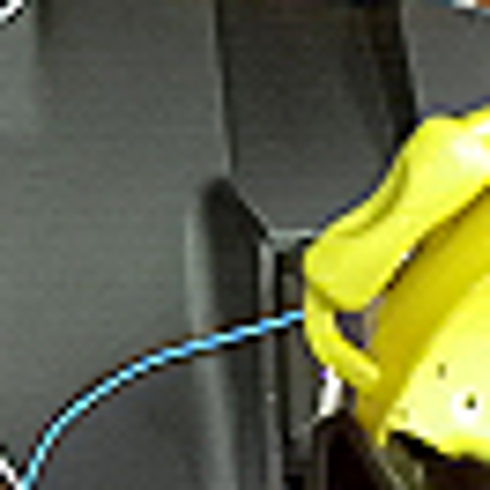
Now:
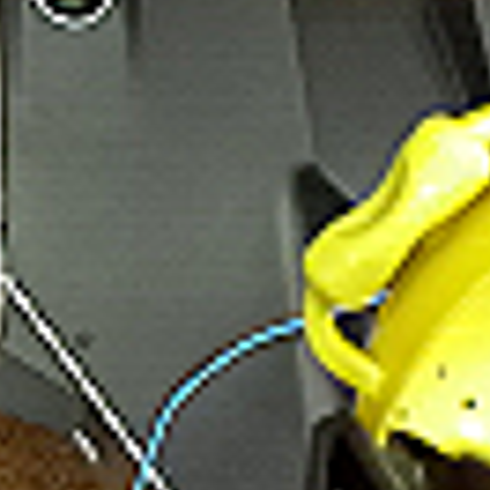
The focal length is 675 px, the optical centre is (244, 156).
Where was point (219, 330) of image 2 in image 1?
[110, 351]
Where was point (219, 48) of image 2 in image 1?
[136, 55]
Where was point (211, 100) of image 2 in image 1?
[124, 109]
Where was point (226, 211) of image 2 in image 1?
[131, 225]
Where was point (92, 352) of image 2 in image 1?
out of view
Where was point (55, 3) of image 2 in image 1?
out of view
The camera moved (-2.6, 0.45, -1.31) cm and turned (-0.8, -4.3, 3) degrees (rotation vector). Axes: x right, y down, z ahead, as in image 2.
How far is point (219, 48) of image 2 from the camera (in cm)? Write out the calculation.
Match in image 1: (136, 55)
Lens distortion: small
With the camera's turn undone = (136, 55) rotated by (0.8, 4.3, -3) degrees = (182, 51)
Disparity in x = 182 − 219 = -37 px
Pixels from centre = 182 − 244 = -62 px
Depth = (focal length × move right − pixels from centre × move ahead) / disparity = (675 × (-2.6) − (-62) × (-1.31)) / (-37) = (-1755 − 81.22) / (-37) = -1836.22 / (-37) = 49.6 cm
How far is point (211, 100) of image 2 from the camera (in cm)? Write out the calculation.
Match in image 1: (124, 109)
Lens distortion: small
With the camera's turn undone = (124, 109) rotated by (0.8, 4.3, -3) degrees = (173, 105)
Disparity in x = 173 − 211 = -38 px
Pixels from centre = 173 − 244 = -71 px
Depth = (focal length × move right − pixels from centre × move ahead) / disparity = (675 × (-2.6) − (-71) × (-1.31)) / (-38) = (-1755 − 93.01) / (-38) = -1848.01 / (-38) = 48.6 cm
